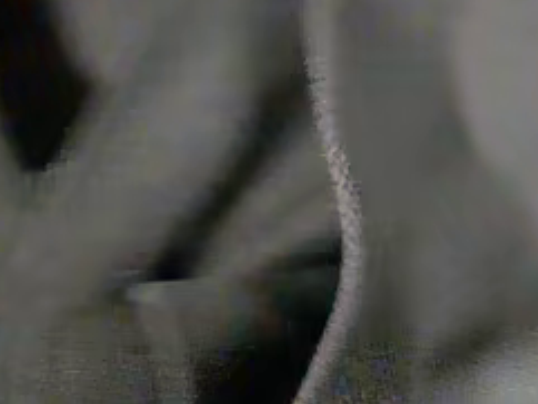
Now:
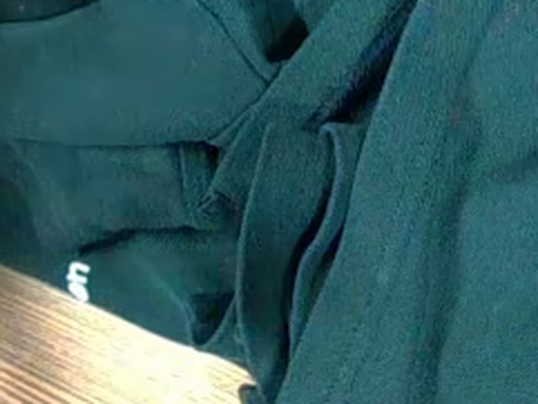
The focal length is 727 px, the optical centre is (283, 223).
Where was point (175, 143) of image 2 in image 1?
out of view
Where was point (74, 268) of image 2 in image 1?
out of view
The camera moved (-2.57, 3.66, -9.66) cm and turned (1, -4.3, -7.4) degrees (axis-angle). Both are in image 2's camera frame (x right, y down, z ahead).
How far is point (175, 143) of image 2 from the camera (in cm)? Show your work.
In image 1: out of view, so can't triangulate
Depth by eye ≈ 23.4 cm
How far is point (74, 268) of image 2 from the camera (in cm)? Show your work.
In image 1: out of view, so can't triangulate
Depth by eye ≈ 27.8 cm
